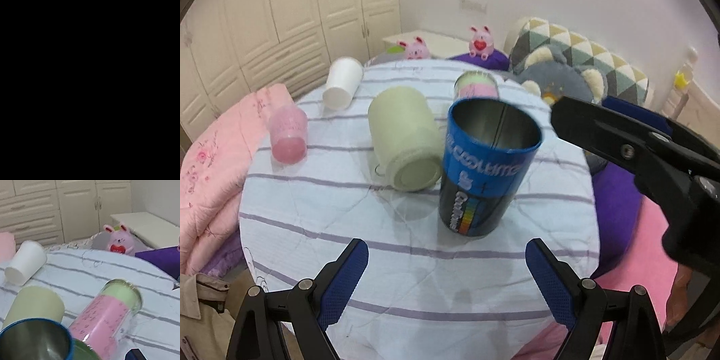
Comparing how far the pink-green tin at <104, 320> and the spot at <49, 274> are from the camera, the farther is the spot at <49, 274>.
In this image, the depth of the spot at <161, 243> is roughly 1221 mm.
Measured from the camera, the spot at <70, 229> sits behind the spot at <26, 352> by 1933 mm.
distance from the spot at <112, 207> to the pink-green tin at <104, 320> is roughly 2036 mm
The photo places the spot at <174, 308> at a depth of 332 mm.
The spot at <79, 192> lies at roughly 1957 mm from the camera.
The distance from the camera to the spot at <112, 207> is 2124 mm.
